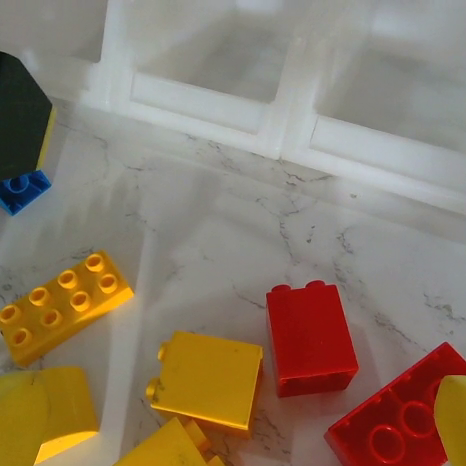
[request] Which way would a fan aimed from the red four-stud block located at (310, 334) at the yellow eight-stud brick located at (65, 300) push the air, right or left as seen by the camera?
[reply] left
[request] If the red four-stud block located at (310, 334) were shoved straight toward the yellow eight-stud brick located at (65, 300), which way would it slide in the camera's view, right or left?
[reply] left
